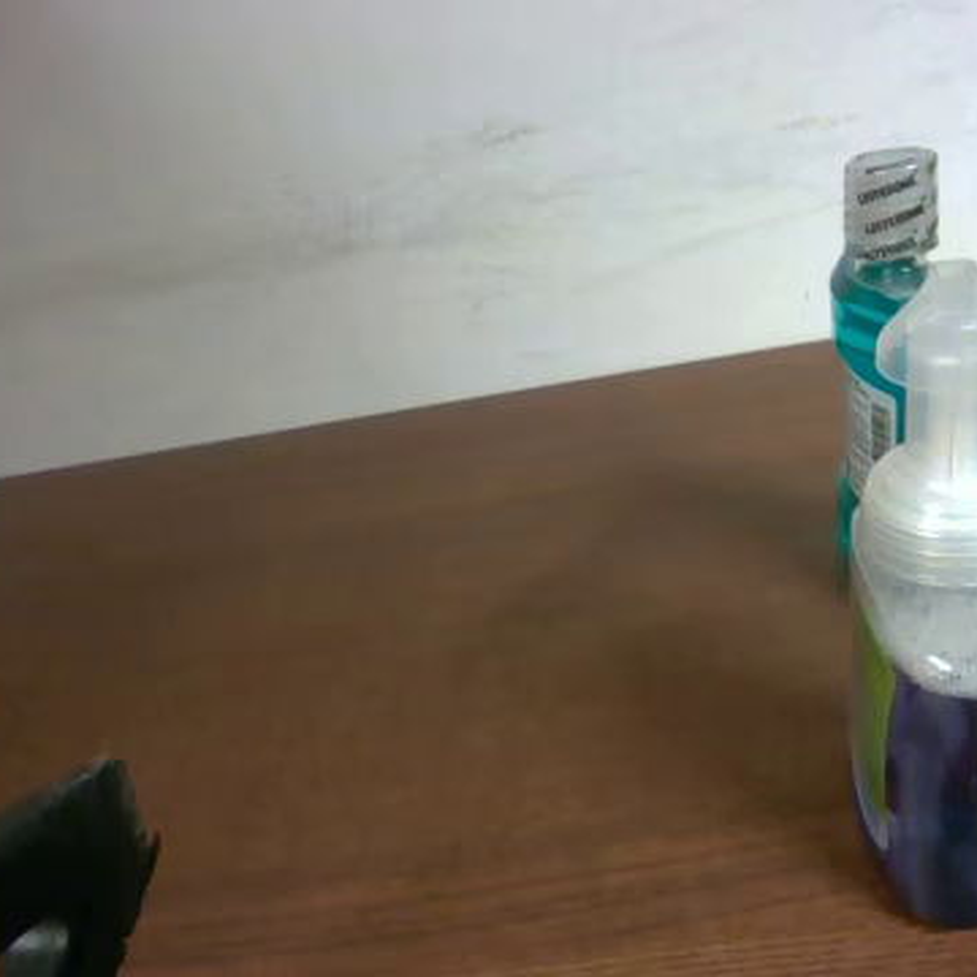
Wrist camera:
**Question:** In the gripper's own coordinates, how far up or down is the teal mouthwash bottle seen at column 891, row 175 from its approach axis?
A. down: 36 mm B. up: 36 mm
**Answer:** B.

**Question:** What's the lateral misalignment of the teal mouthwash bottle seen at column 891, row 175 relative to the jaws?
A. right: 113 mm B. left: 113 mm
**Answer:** A.

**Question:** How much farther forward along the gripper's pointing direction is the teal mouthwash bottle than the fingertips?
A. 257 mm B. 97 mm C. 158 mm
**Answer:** A.

